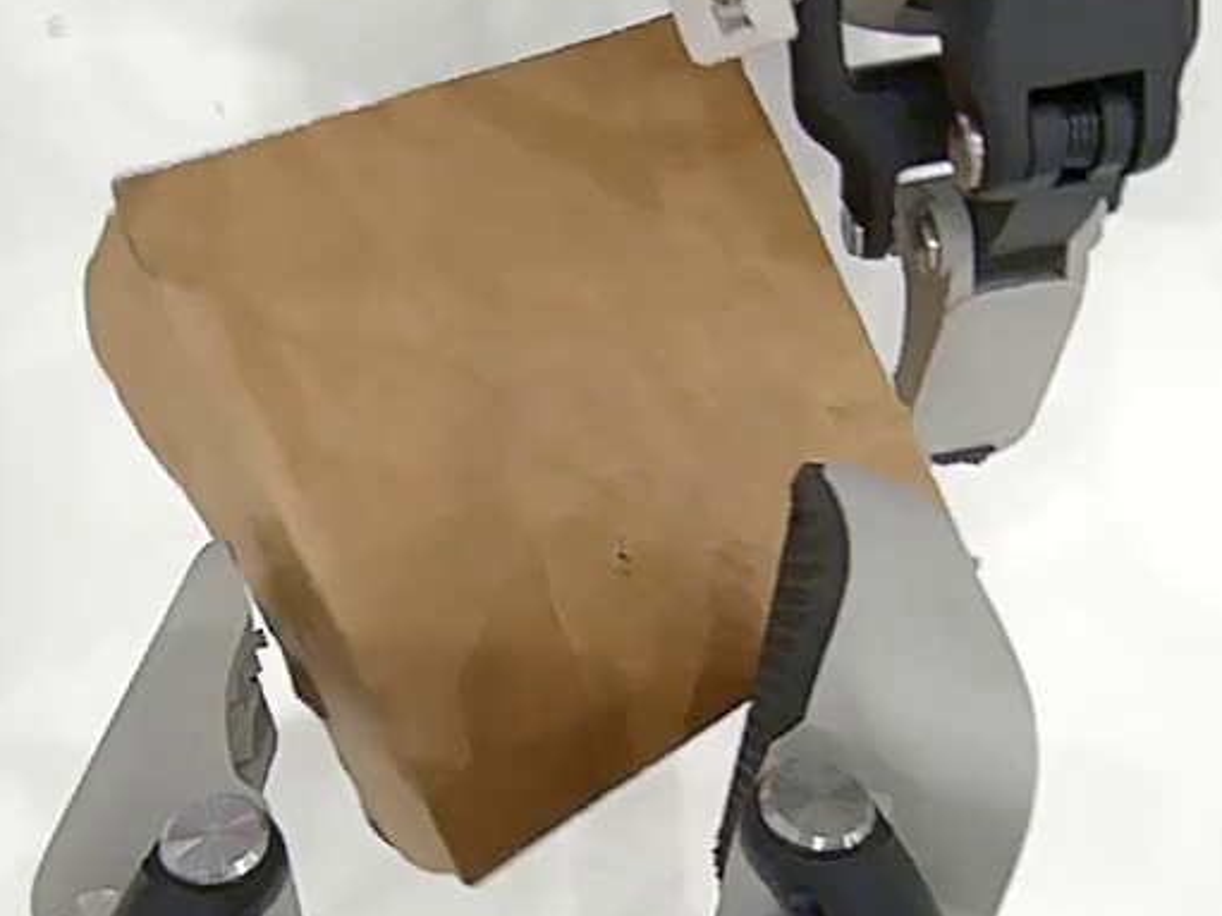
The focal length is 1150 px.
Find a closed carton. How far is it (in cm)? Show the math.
Position in the image: (484, 364)
Endpoints: (354, 110), (718, 719)
Apparent size = sqrt((718 - 354)**2 + (719 - 110)**2) = 709 px
Physical size ~ 7.8 cm
Distance = focal length * physical size / apparent size = 1150 * 7.8 / 709 = 12.7 cm
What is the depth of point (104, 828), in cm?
9.8
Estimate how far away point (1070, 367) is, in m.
0.234
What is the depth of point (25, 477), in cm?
21.3
